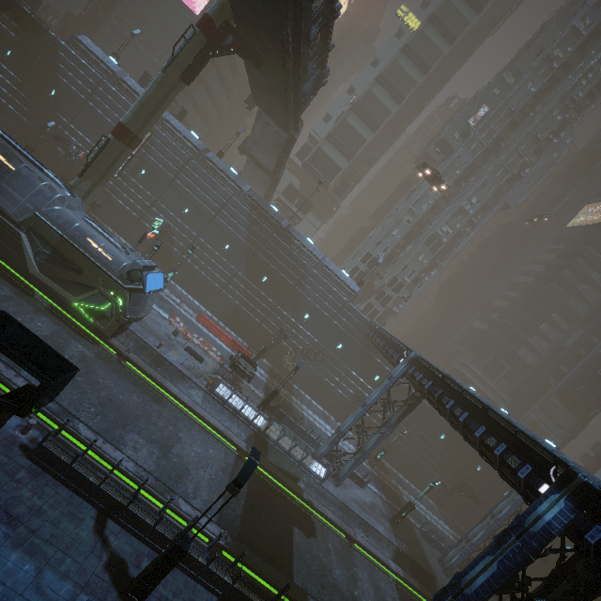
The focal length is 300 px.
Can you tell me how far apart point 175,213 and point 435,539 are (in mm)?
42222

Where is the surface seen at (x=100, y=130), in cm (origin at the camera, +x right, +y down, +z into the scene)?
(-2195, -1866, 3291)

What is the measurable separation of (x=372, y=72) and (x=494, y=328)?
1962 inches

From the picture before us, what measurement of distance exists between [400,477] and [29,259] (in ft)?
139

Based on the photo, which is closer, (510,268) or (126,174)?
(126,174)

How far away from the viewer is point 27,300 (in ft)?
57.8

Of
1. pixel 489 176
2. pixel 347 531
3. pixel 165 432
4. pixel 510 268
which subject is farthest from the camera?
pixel 510 268

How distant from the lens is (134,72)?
42219 millimetres

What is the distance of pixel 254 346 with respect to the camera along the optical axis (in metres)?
36.2

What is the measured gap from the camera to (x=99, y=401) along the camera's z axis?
1554 centimetres

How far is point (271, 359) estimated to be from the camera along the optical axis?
120 feet

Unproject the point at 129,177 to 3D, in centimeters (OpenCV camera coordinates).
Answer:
(-1902, -1370, 3334)

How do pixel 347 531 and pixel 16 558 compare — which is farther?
pixel 347 531

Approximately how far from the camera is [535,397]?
166 feet

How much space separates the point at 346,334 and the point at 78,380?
87.4 ft

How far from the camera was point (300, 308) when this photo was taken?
1410 inches

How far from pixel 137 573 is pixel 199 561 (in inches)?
79.5

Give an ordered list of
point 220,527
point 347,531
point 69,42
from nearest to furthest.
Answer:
1. point 220,527
2. point 347,531
3. point 69,42

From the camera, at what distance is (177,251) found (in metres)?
34.5

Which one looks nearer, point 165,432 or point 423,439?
point 165,432

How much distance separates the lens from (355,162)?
172 ft

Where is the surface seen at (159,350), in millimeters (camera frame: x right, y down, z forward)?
(-9987, 3550, 21234)

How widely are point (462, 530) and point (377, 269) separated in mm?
37702
